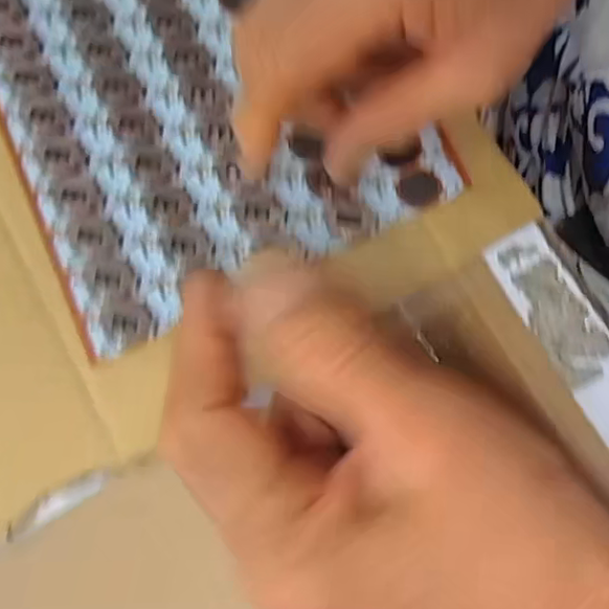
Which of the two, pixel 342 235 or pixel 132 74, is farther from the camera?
pixel 132 74

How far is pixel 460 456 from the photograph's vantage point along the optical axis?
0.510 ft

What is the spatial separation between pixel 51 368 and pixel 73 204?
6.2cm

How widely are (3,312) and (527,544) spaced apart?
8.20 inches

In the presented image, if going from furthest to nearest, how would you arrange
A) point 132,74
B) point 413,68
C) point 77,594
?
1. point 77,594
2. point 132,74
3. point 413,68

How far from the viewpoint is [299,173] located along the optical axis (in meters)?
0.253

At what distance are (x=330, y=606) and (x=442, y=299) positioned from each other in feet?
0.410

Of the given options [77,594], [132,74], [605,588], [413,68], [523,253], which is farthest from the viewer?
[77,594]

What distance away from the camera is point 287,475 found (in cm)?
16.5

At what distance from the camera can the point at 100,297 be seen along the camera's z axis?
9.98 inches

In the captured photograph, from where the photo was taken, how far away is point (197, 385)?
0.594 ft

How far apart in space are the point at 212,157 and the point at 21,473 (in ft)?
0.436

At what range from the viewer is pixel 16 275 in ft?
0.879

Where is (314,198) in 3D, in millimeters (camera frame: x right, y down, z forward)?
(5, -42, 249)

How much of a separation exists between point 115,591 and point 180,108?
235mm

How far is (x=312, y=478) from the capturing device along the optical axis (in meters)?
0.164

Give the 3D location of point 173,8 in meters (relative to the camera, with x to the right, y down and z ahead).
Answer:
(-0.052, -0.123, 0.270)

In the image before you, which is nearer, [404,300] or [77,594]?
[404,300]

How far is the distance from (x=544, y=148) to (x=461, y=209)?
0.124 metres

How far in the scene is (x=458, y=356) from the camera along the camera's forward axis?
24.0 centimetres

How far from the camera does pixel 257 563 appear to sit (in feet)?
0.513

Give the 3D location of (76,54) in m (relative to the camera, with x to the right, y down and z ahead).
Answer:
(-0.090, -0.102, 0.273)
